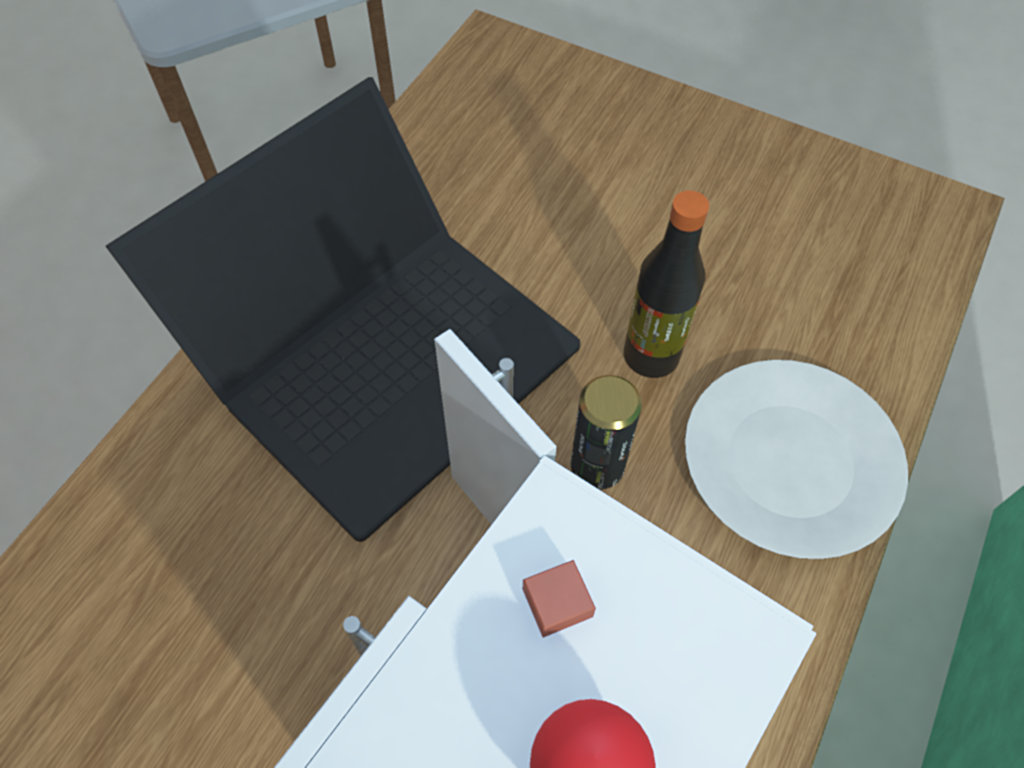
Q: Camera distance of the surface at 261,366?
A. 184.0 cm
B. 376.8 cm
C. 89.9 cm
A: C
Q: I need the depth offset of the plate @ 796,459 relative to the block @ 558,598, please.
A. 4.4 cm
B. 33.9 cm
C. 8.6 cm
D. 17.1 cm
A: B
Q: How far from the block @ 558,598 is the bottle @ 668,291?
A. 53.7 cm
B. 80.5 cm
C. 23.9 cm
D. 35.8 cm
A: D
Q: Depth difference? the can @ 605,430 vs. the surface at 358,663.
A. 21.5 cm
B. 33.4 cm
C. 52.0 cm
D. 80.8 cm
A: A
Q: Would you say the bottle @ 668,291 lies more than 100 cm from where the camera is?
A. No
B. Yes
A: A
Q: Figure out whether the surface at 483,692 or the surface at 180,74 is nearer the camera.
A. the surface at 180,74
B. the surface at 483,692
A: B
